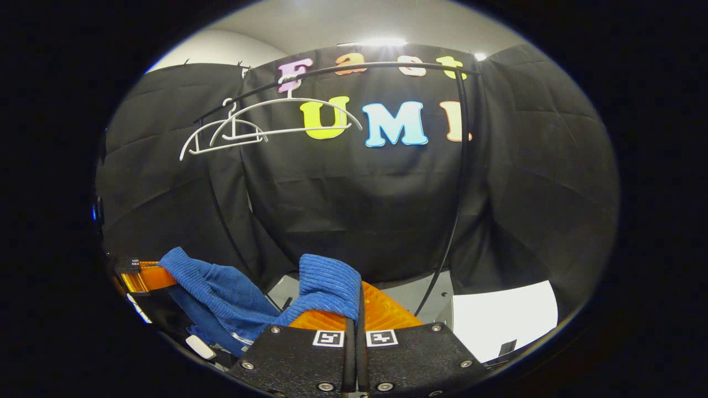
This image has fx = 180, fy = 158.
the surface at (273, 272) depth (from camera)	115.9 cm.
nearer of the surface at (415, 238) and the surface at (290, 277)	The surface at (415, 238).
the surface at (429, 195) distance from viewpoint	90.1 cm.
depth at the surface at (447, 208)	91.7 cm.
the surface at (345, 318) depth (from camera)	8.2 cm.
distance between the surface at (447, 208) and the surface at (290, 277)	126.4 cm.
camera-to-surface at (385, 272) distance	112.3 cm.
